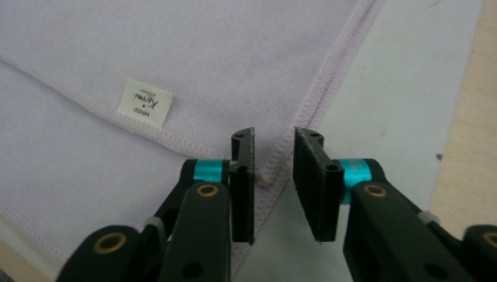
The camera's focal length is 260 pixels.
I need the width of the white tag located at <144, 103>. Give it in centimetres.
1.9 cm
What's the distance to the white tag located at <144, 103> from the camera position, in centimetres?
12.5 cm
